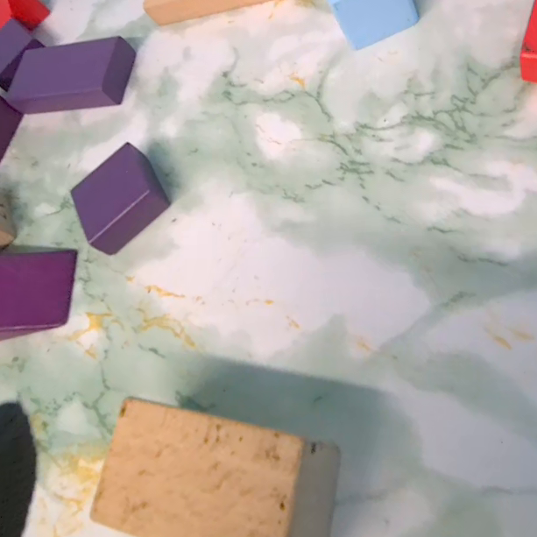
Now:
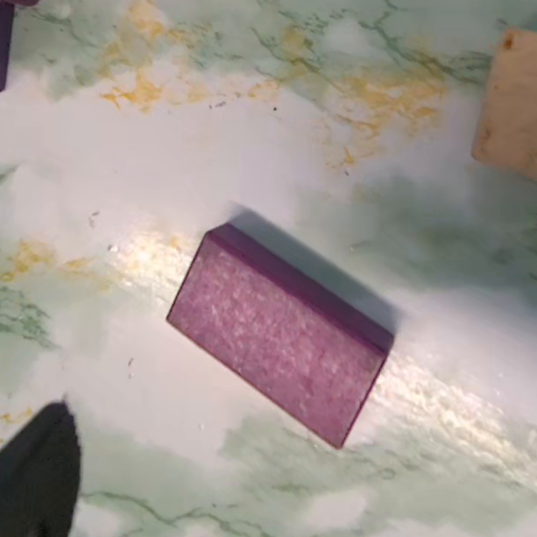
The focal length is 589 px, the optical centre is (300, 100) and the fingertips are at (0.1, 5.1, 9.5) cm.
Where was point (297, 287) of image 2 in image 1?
out of view
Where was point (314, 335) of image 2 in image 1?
out of view
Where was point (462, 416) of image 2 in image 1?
out of view
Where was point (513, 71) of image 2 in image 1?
[124, 434]
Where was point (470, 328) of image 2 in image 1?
out of view
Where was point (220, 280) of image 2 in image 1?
out of view
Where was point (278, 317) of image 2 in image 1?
out of view
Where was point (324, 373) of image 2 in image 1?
out of view
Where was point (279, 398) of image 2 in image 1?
out of view
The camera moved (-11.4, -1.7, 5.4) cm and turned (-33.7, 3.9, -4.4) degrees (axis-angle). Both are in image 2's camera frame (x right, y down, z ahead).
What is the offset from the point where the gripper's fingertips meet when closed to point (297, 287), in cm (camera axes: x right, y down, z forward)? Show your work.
In image 1: out of view, so can't triangulate
Depth by eye ≈ 16.5 cm
Right of the camera ≈ -0.1 cm
Down from the camera ≈ 4.9 cm
Offset = (right, down, depth) - fingertips = (-0.1, 4.9, 16.5) - (0.1, 5.1, 9.5) = (-0.2, -0.2, 7.0) cm
Between the fingers? no
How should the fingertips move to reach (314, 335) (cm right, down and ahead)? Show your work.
In image 1: out of view, so can't triangulate
Depth by eye ≈ 15.8 cm
Right of the camera ≈ 0.4 cm
Down from the camera ≈ 5.9 cm
Offset = (right, down, depth) - fingertips = (0.4, 5.9, 15.8) - (0.1, 5.1, 9.5) = (0.3, 0.8, 6.3) cm
Between the fingers? no
